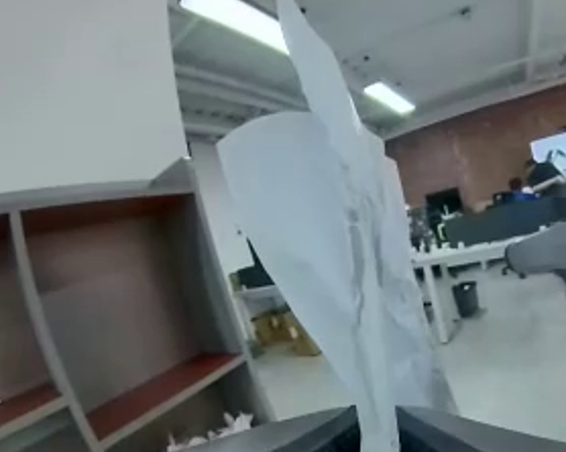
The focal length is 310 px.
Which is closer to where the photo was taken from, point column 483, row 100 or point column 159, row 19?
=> Point column 159, row 19.
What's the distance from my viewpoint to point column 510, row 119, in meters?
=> About 3.76 m.
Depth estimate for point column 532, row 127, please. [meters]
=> About 3.55 m.
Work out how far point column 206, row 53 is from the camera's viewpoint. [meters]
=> About 2.61 m.
